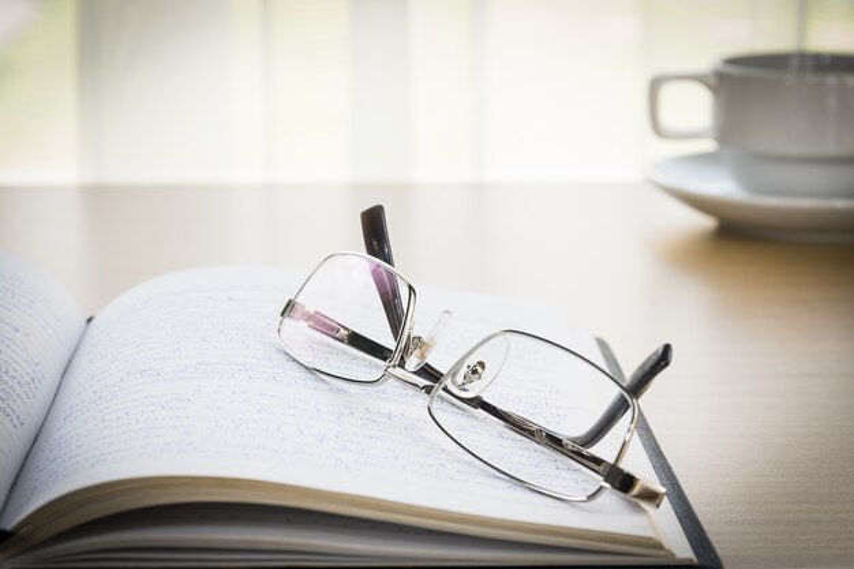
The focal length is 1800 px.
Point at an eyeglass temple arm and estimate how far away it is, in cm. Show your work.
Position in the image: (385, 255)
Edge pixels: (370, 208), (397, 336)
Size in pixels = sqrt((397 - 370)^2 + (336 - 208)^2) = 131 px
Actual size ≈ 4.3 cm
Distance from the camera = focal length * actual size / size in pixels = 1800 * 4.3 / 131 = 59.1 cm
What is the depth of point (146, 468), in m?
0.466
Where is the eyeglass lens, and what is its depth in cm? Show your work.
Position in the image: (531, 408)
Edge pixels: (446, 375), (620, 450)
Size in pixels = sqrt((620 - 446)^2 + (450 - 375)^2) = 189 px
Actual size ≈ 5.6 cm
Distance from the camera = focal length * actual size / size in pixels = 1800 * 5.6 / 189 = 53.3 cm
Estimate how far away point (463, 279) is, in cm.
74.6
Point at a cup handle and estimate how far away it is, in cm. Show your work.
Position in the image: (655, 105)
Edge pixels: (675, 138), (678, 74)
Size in pixels = sqrt((678 - 675)^2 + (138 - 74)^2) = 64 px
Actual size ≈ 3.0 cm
Distance from the camera = focal length * actual size / size in pixels = 1800 * 3.0 / 64 = 84.4 cm
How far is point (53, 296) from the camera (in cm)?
60.8
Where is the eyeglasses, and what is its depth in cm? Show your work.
Position in the image: (483, 386)
Edge pixels: (300, 288), (663, 490)
Size in pixels = sqrt((663 - 300)^2 + (490 - 288)^2) = 415 px
Actual size ≈ 12.6 cm
Distance from the camera = focal length * actual size / size in pixels = 1800 * 12.6 / 415 = 54.7 cm
